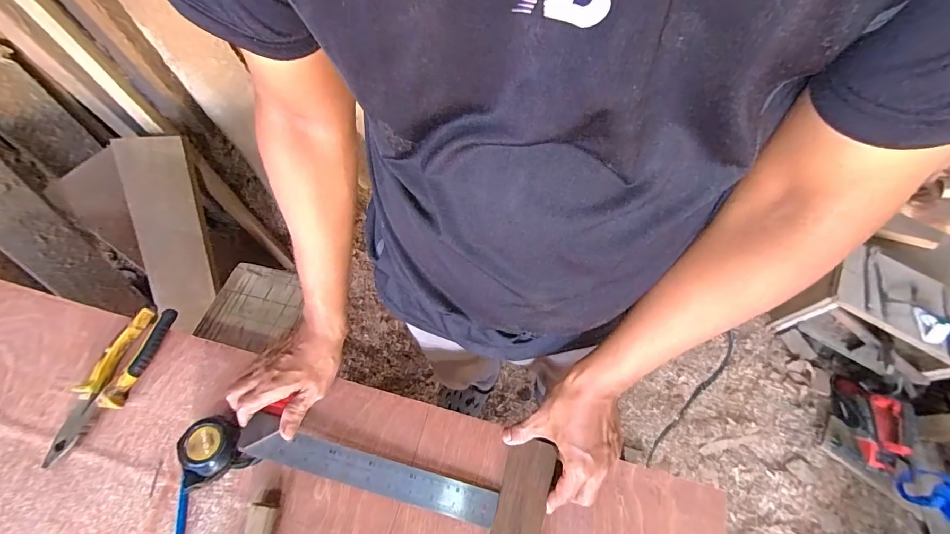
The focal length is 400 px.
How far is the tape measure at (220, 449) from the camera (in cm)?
46.0
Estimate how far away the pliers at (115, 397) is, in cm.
50.3
